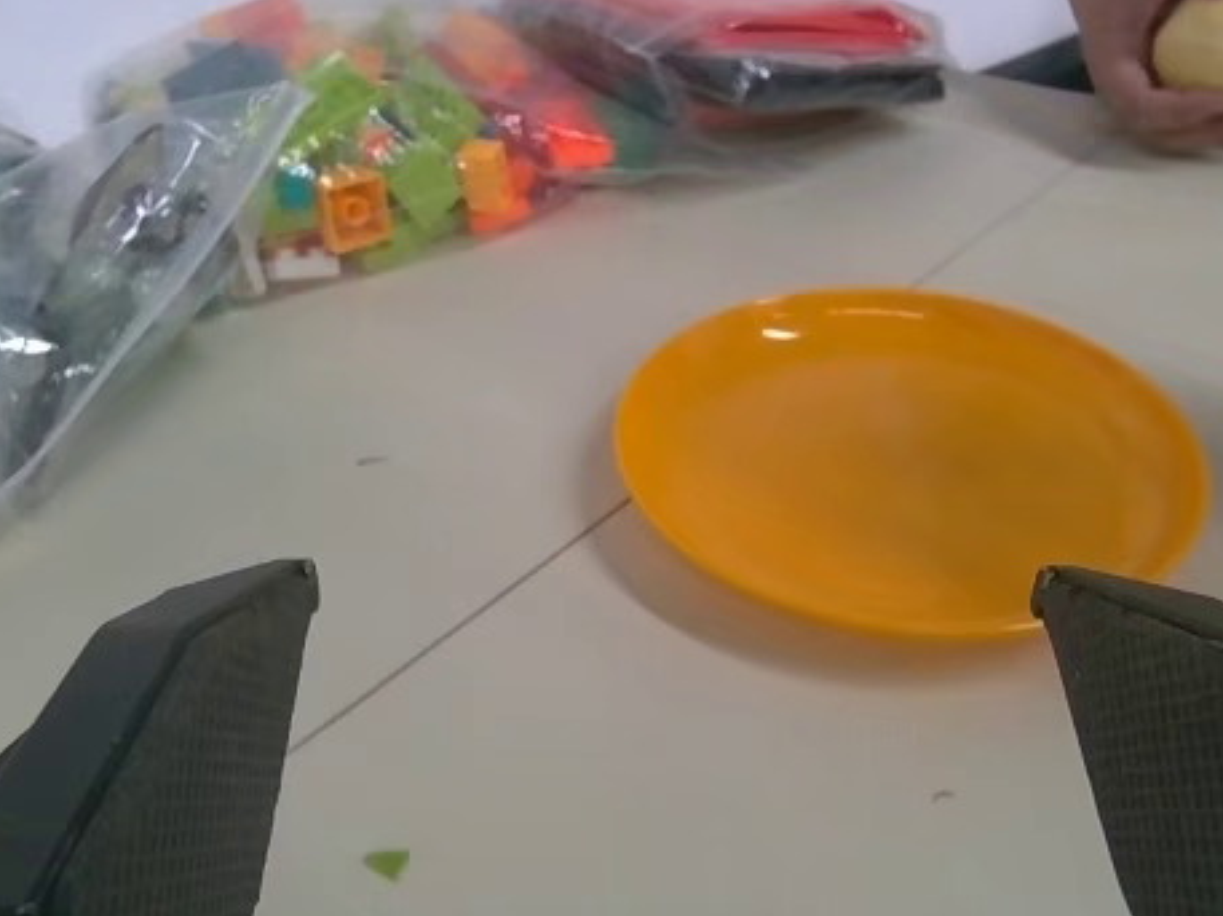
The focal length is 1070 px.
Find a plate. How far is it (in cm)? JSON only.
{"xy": [913, 456], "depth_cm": 37.9}
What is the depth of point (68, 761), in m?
0.07
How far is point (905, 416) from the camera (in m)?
0.40
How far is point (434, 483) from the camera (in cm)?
38.4
